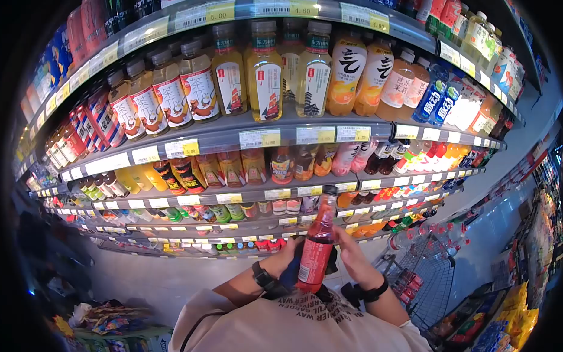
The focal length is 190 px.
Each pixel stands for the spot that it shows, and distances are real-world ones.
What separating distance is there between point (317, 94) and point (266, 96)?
3.90 inches

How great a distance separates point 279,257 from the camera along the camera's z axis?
0.357 meters

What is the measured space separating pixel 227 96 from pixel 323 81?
0.625 feet

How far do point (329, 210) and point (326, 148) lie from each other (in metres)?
0.221

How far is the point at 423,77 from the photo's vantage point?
29.7 centimetres

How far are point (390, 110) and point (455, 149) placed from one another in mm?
498

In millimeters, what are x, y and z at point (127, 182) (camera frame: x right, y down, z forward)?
(-549, 18, 491)

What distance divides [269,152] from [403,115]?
403 mm

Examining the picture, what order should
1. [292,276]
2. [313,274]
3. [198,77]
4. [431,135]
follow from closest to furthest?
1. [198,77]
2. [313,274]
3. [292,276]
4. [431,135]

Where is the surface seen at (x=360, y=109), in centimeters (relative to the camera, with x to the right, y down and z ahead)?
(17.8, -15.2, 37.6)

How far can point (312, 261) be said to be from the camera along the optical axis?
0.323 m

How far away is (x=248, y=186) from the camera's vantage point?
0.582 m

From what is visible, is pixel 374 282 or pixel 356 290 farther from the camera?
pixel 356 290

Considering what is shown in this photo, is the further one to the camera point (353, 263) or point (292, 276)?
point (292, 276)

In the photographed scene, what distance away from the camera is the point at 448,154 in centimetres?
55.7

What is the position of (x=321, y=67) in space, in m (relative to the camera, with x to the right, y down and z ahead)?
(0.068, -0.193, 0.285)

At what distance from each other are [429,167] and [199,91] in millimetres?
878

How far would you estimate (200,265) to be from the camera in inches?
52.14

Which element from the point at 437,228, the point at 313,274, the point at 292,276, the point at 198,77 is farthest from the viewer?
the point at 437,228

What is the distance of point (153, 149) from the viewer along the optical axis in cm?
35.1

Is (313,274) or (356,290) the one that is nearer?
(313,274)

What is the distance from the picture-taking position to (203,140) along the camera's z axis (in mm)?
367

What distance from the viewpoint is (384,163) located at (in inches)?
23.74
